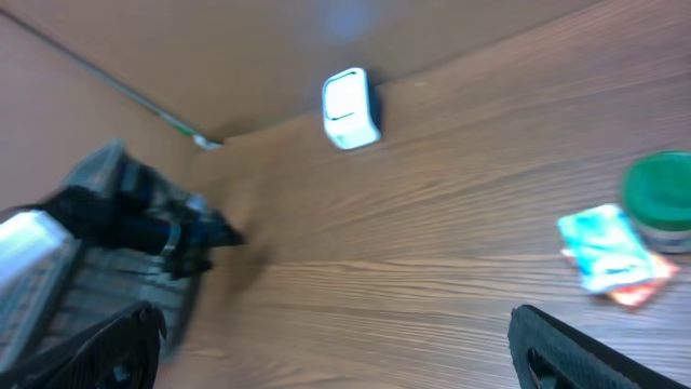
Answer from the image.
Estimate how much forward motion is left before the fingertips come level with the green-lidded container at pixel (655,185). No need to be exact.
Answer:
That'd be 20 cm.
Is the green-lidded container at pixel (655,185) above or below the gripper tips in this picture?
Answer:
The green-lidded container at pixel (655,185) appears above the gripper tips in the picture.
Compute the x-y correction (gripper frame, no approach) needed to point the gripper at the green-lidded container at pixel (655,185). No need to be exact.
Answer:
Aligning the claw with the green-lidded container at pixel (655,185) in the gripper's own frame takes 27 cm to the right and 5 cm down.
